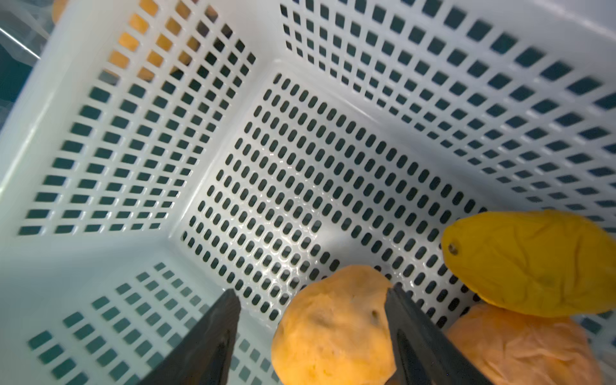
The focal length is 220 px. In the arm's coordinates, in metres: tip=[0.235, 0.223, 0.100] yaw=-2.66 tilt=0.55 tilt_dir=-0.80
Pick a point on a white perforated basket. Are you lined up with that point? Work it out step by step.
White perforated basket: pixel (279, 146)
Going straight down, the gripper lands at: (326, 254)
Gap right in the picture ≈ -0.043 m
Gap up in the picture ≈ 0.088 m
Picture right, in the arm's axes = (cos(yaw), sin(yaw)) = (cos(-2.66), sin(-2.66)) = (-0.886, -0.463)
Picture up, in the arm's axes = (-sin(yaw), cos(yaw)) = (0.463, -0.886)
Move = gap right × picture right + gap up × picture up = -0.043 × (-0.886, -0.463) + 0.088 × (0.463, -0.886) = (0.079, -0.058) m
New position = tip + move = (0.235, 0.223) + (0.079, -0.058) = (0.314, 0.165) m
Length of the move = √(0.079² + (-0.058)²) = 0.098 m
Lined up (within 0.02 m)? 0.098 ≥ 0.02, so no
